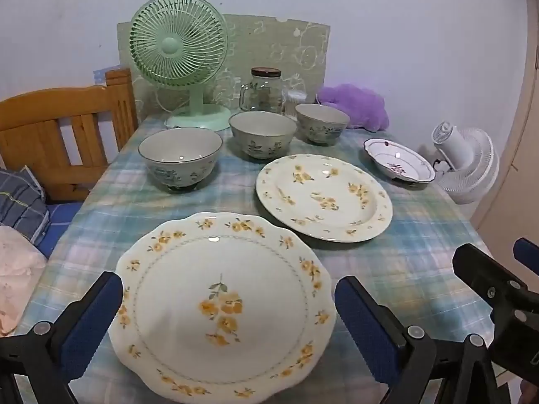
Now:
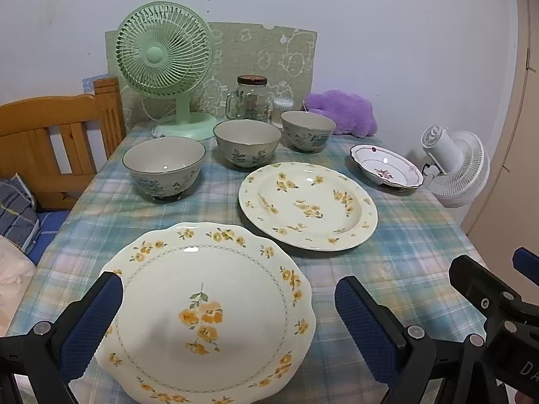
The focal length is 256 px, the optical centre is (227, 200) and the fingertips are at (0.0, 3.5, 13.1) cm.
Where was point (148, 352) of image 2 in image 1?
[168, 344]
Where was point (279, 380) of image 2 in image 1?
[300, 370]
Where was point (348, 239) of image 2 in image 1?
[365, 231]
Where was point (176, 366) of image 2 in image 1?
[196, 357]
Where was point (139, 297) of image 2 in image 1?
[158, 287]
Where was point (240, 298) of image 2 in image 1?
[259, 288]
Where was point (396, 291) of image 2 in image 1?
[410, 284]
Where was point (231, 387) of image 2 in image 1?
[251, 378]
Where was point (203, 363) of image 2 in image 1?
[223, 354]
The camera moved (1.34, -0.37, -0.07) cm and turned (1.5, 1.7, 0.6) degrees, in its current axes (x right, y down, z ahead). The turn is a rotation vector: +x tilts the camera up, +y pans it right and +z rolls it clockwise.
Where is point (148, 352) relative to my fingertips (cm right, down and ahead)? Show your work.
Match in image 1: (168, 344)
Lens distortion: too large to triangulate
Estimated depth ~ 19.4 cm
Right of the camera ~ -7.1 cm
Down from the camera ~ 13.7 cm
Offset = (right, down, depth) - fingertips = (-7.1, 13.7, 19.4) - (0.0, 3.5, 13.1) = (-7.1, 10.2, 6.3) cm
Is that point where the fingertips would close? no
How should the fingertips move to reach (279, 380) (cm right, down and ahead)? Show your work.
Match in image 1: (300, 370)
Lens distortion: too large to triangulate
Estimated depth ~ 15.8 cm
Right of the camera ~ 4.0 cm
Down from the camera ~ 13.8 cm
Offset = (right, down, depth) - fingertips = (4.0, 13.8, 15.8) - (0.0, 3.5, 13.1) = (4.0, 10.3, 2.7) cm
Is that point where the fingertips would close? no
